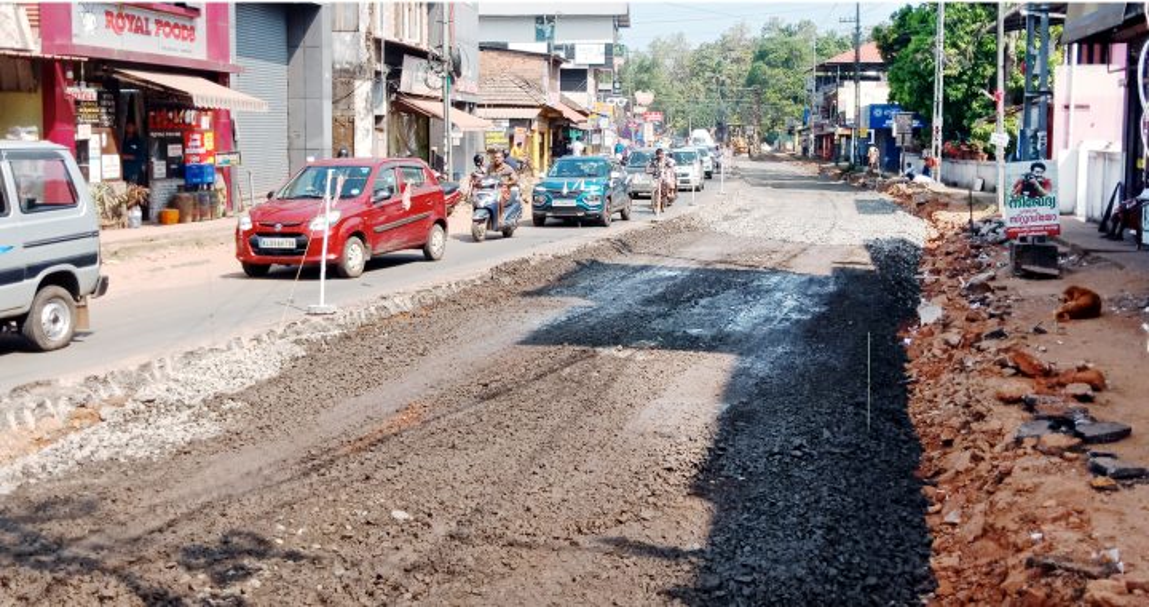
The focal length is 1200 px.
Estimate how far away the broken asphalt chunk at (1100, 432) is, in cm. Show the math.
Opposite edges: (1074, 433), (1132, 430)
Physical span ≈ 36.7 cm
Span in the image = sqrt((1132 - 1074)^2 + (433 - 430)^2) = 58 px
Depth = focal length * physical span / span in the image = 1200 * 36.7 / 58 = 759.3 cm
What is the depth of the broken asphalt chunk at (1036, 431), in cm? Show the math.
Opposite edges: (1015, 434), (1053, 430)
Physical span ≈ 24.6 cm
Span in the image = sqrt((1053 - 1015)^2 + (434 - 430)^2) = 38 px
Depth = focal length * physical span / span in the image = 1200 * 24.6 / 38 = 776.8 cm
